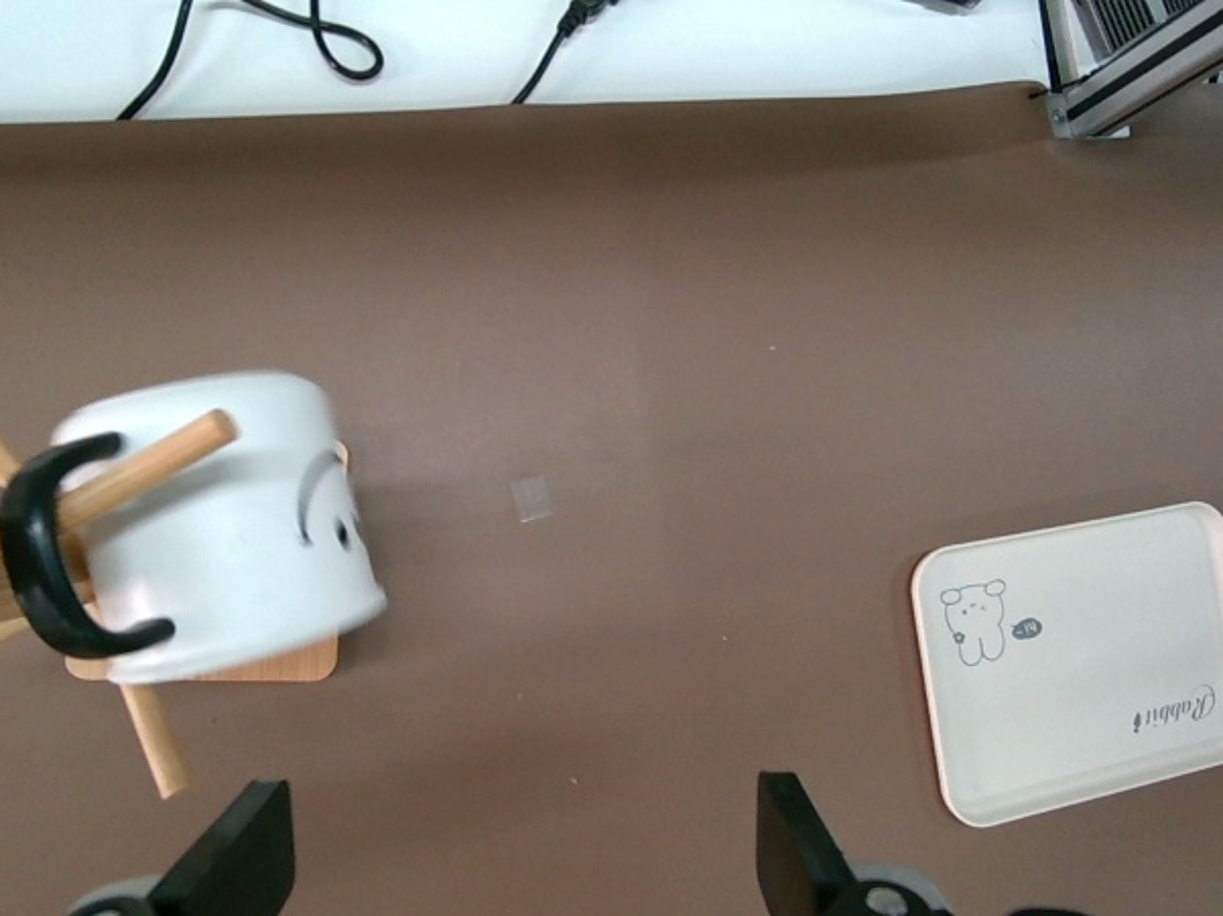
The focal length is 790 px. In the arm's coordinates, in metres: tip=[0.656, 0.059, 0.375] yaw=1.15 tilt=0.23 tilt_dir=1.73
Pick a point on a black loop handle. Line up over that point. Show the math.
Black loop handle: at (55, 614)
Spot straight below the gripper: (457, 610)
Gap right in the image ≈ -0.118 m
Gap up in the image ≈ 0.035 m
Image right, in the arm's axes = (cos(yaw), sin(yaw)) = (cos(1.15), sin(1.15)) = (0.408, 0.913)
Image up, in the arm's axes = (-sin(yaw), cos(yaw)) = (-0.913, 0.408)
Move = gap right × image right + gap up × image up = -0.118 × (0.408, 0.913) + 0.035 × (-0.913, 0.408) = (-0.080, -0.093) m
Target = tip + move = (0.656, 0.059) + (-0.080, -0.093) = (0.576, -0.034) m
Distance to move = √((-0.080)² + (-0.093)²) = 0.123 m
Lined up before moving (within 0.02 m)? 0.123 ≥ 0.02, so no
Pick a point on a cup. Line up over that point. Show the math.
Cup: at (244, 553)
Spot straight below the gripper: (457, 610)
Gap right in the image ≈ -0.075 m
Gap up in the image ≈ 0.050 m
Image right, in the arm's axes = (cos(yaw), sin(yaw)) = (cos(1.15), sin(1.15)) = (0.408, 0.913)
Image up, in the arm's axes = (-sin(yaw), cos(yaw)) = (-0.913, 0.408)
Move = gap right × image right + gap up × image up = -0.075 × (0.408, 0.913) + 0.050 × (-0.913, 0.408) = (-0.076, -0.048) m
Target = tip + move = (0.656, 0.059) + (-0.076, -0.048) = (0.580, 0.011) m
Distance to move = √((-0.076)² + (-0.048)²) = 0.090 m
Lined up before moving (within 0.02 m)? 0.090 ≥ 0.02, so no
